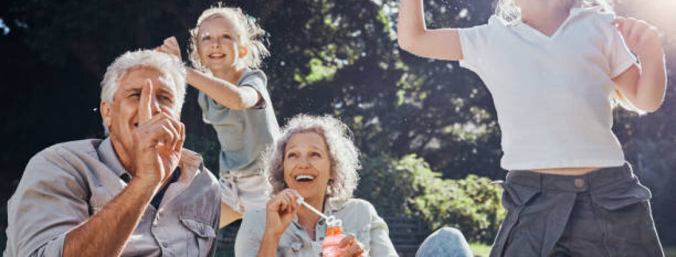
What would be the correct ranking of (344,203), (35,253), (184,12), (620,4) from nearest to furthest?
1. (35,253)
2. (344,203)
3. (184,12)
4. (620,4)

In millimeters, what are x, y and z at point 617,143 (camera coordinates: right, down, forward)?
(953, 52, 2516)

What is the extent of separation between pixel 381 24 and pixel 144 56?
1358cm

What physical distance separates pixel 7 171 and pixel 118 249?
1270 centimetres

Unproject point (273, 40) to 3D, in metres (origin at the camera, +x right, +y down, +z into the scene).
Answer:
(-1.06, -1.44, 12.07)

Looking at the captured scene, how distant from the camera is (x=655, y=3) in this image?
14086mm

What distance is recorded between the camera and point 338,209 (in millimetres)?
3510

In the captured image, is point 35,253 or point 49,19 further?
point 49,19

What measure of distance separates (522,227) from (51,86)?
12.6 m

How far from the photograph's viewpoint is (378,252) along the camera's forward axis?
3.40 m

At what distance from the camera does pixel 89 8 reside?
1151 cm

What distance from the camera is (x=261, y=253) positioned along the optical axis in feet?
9.79

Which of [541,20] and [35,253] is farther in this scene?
[541,20]

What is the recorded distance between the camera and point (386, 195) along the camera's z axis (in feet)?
34.6

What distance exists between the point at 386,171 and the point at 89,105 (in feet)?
19.1

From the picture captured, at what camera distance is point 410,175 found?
11180 mm

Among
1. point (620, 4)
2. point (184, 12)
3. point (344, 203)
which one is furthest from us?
point (620, 4)

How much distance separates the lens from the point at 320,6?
14.3 m

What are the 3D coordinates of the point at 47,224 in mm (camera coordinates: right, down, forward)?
(-859, 284, 2182)

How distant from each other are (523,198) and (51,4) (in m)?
10.8

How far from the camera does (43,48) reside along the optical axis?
12008 millimetres

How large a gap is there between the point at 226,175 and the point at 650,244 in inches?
95.8

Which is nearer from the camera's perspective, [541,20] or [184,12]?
[541,20]
